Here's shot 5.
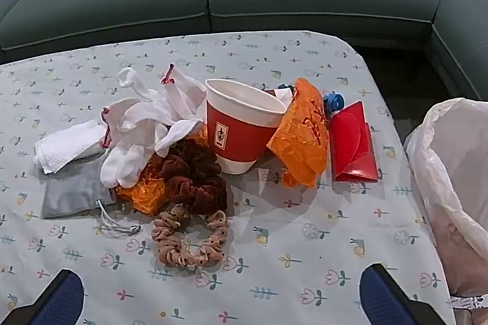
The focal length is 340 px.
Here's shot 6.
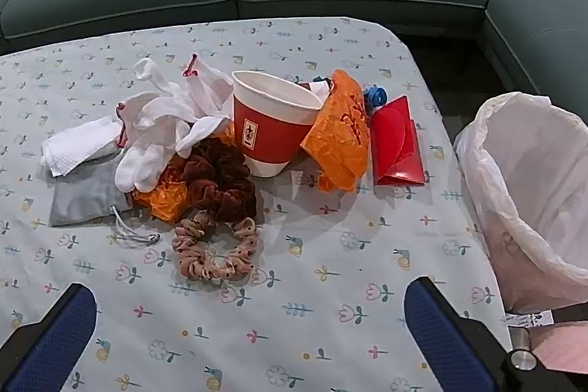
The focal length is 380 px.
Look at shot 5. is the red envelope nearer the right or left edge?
right

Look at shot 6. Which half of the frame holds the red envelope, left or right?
right

